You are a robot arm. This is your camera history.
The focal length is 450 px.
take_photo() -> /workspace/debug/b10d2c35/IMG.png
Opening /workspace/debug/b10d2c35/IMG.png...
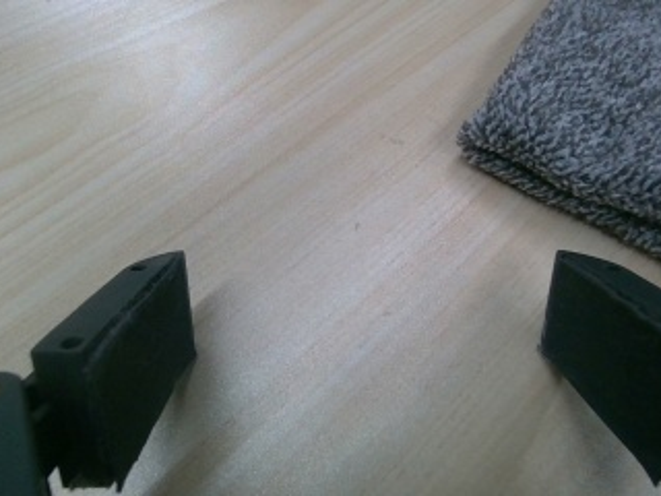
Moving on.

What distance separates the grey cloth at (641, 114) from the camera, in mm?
110 mm
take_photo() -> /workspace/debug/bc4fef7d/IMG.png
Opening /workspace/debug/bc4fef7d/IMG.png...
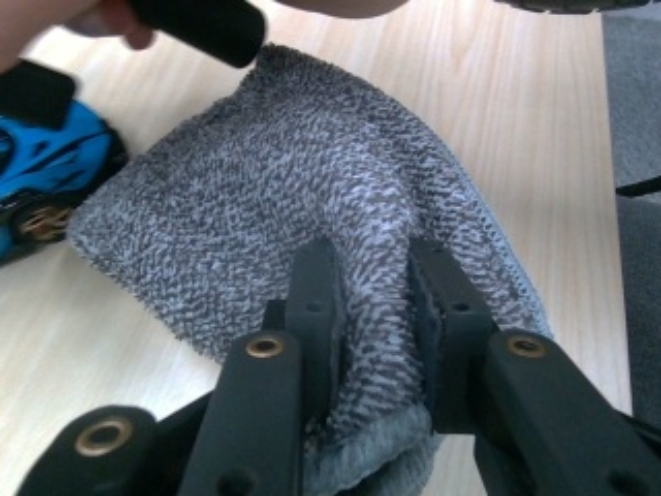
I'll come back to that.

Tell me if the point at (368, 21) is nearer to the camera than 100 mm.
nope
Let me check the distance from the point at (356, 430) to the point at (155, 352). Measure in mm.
97 mm
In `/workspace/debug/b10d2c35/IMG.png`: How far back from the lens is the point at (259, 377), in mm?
101 mm
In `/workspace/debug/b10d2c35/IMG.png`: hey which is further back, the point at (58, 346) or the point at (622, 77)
the point at (622, 77)
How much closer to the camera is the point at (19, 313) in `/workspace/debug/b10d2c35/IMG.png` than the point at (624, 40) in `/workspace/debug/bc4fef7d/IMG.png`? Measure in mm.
1059 mm
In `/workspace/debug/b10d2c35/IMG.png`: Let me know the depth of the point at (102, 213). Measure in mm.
121 mm
